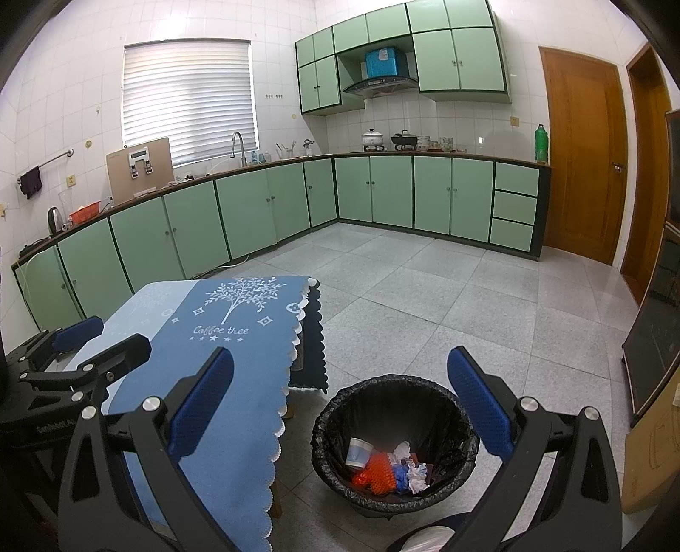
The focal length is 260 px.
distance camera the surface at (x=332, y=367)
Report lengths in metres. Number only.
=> 1.025
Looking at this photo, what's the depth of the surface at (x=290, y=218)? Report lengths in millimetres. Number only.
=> 2369
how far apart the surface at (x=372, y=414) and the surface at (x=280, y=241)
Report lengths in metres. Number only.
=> 2.030
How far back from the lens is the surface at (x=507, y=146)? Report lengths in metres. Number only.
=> 1.822
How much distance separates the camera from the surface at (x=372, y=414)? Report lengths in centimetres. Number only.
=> 58.8
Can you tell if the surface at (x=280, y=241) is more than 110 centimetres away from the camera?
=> yes
